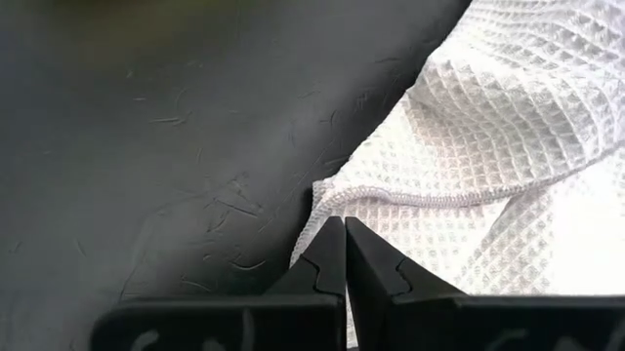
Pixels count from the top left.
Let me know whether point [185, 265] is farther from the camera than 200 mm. No
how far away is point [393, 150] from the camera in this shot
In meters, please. Around 0.171 m.
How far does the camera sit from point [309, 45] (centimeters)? It's roughly 19.1 cm from the lens.
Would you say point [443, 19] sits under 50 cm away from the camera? Yes
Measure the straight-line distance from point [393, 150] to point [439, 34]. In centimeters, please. 12.1 cm
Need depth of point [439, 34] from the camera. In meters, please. Approximately 0.232 m.
